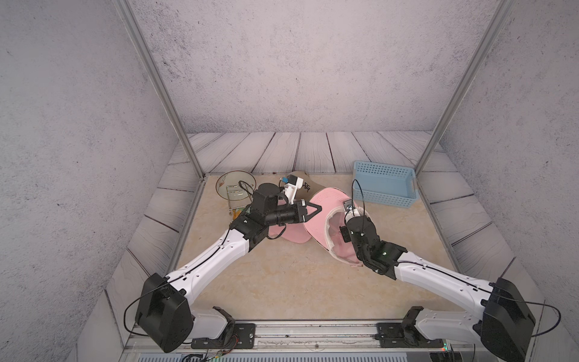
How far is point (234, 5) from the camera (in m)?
0.73
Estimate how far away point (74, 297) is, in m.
0.56
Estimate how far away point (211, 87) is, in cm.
92.1
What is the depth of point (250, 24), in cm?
76.4
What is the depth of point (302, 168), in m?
1.25
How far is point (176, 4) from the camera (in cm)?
71.8
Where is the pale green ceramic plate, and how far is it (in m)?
(227, 186), 1.006 m
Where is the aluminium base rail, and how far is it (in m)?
(243, 341), 0.732 m
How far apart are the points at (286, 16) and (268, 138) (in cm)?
49.0
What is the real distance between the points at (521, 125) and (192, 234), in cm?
123.9
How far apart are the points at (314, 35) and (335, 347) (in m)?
1.04
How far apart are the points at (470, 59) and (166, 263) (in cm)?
142.6
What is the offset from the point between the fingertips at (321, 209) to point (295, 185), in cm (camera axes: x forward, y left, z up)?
-3.2, 8.2, 7.5
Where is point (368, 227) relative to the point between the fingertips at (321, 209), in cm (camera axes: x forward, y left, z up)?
-13.0, -10.4, -3.6
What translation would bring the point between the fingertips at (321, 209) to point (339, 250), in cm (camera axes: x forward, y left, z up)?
7.3, -6.7, -14.7
